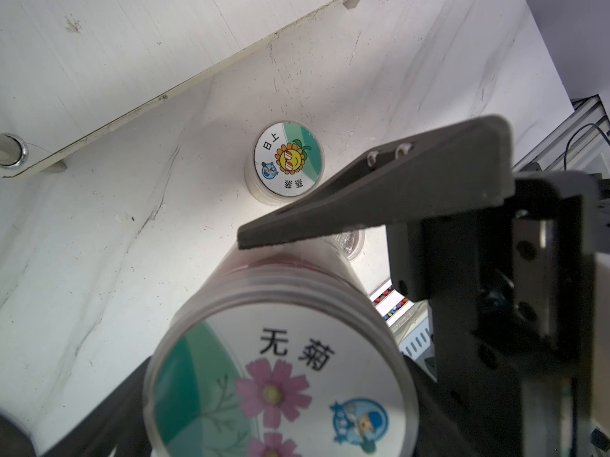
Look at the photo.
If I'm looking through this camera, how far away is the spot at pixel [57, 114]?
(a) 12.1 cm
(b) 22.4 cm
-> b
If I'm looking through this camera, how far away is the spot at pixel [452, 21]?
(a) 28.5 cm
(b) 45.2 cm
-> b
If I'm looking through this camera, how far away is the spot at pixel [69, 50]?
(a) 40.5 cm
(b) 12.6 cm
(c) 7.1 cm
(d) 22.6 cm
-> d
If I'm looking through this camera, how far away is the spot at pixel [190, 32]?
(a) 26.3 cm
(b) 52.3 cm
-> a
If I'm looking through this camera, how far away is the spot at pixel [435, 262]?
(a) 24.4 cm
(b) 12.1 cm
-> b
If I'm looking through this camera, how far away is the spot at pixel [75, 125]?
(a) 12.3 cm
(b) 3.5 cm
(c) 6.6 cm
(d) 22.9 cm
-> d
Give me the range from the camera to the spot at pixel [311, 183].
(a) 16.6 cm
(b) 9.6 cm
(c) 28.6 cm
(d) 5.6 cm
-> c
